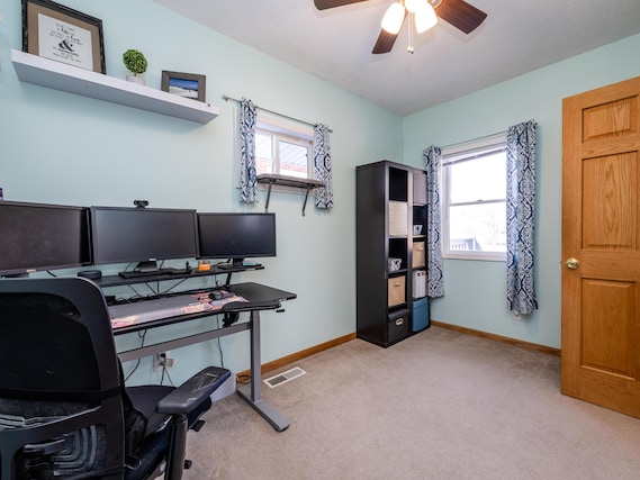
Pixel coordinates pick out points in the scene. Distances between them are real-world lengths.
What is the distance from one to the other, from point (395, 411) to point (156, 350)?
1.56m

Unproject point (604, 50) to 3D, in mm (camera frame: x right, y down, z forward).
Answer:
(2475, -1651, 2366)

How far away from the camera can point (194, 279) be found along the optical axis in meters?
2.18

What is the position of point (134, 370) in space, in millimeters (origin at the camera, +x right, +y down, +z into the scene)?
(-1200, 848, 1924)

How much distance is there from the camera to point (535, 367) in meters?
2.47

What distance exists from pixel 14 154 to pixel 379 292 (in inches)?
114

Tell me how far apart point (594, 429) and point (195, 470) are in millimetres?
2317

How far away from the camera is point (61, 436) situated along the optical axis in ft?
2.74

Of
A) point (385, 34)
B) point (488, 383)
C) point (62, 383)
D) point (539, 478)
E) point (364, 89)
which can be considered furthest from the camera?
point (364, 89)

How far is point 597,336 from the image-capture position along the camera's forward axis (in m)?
1.90

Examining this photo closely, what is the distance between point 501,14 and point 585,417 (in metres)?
2.83

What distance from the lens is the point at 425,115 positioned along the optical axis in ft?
12.0

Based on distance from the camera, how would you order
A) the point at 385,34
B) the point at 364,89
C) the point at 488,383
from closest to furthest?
the point at 385,34 → the point at 488,383 → the point at 364,89

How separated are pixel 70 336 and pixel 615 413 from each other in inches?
116

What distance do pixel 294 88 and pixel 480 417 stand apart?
3054 millimetres

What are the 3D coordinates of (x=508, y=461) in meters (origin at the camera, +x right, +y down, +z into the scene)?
(1.01, 1.18, 1.48)

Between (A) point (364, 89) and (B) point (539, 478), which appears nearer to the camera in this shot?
(B) point (539, 478)

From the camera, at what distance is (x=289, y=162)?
2.81 meters

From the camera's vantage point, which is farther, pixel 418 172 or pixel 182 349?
pixel 418 172

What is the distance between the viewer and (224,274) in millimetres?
2345

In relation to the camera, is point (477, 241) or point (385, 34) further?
point (477, 241)

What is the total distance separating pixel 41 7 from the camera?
1615 millimetres

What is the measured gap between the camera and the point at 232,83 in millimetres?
2358
